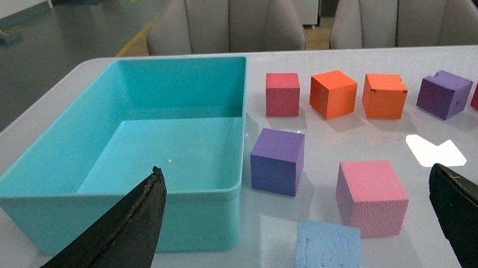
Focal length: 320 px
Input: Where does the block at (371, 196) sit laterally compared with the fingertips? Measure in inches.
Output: right by 4.3
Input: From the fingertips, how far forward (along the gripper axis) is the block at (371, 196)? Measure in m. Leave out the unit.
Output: 0.165
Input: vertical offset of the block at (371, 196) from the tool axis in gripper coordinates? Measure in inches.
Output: down by 7.4
